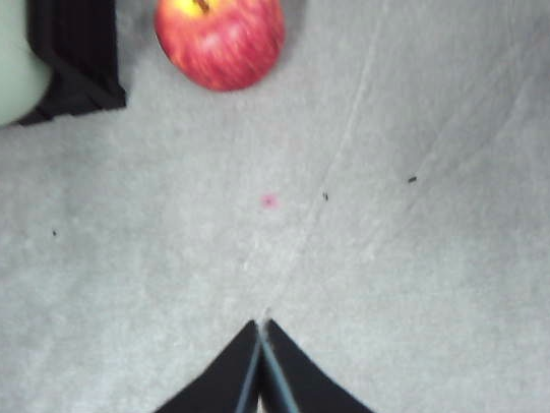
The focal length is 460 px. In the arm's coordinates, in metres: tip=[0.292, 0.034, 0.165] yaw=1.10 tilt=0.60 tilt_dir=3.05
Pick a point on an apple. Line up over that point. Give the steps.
Apple: at (225, 43)
Going straight down, the gripper lands at: (321, 329)
Offset right in the image ≈ -0.045 m
Offset up in the image ≈ 0.158 m
Image right, in the arm's axes = (cos(yaw), sin(yaw)) = (cos(1.10), sin(1.10)) = (0.454, 0.891)
Image up, in the arm's axes = (-sin(yaw), cos(yaw)) = (-0.891, 0.454)
Move = offset right × image right + offset up × image up = -0.045 × (0.454, 0.891) + 0.158 × (-0.891, 0.454) = (-0.161, 0.032) m
Goal = tip + move = (0.292, 0.034) + (-0.161, 0.032) = (0.131, 0.066) m
Distance to move = √((-0.161)² + 0.032²) = 0.164 m
Lined up already (within 0.02 m)? 0.164 ≥ 0.02, so no
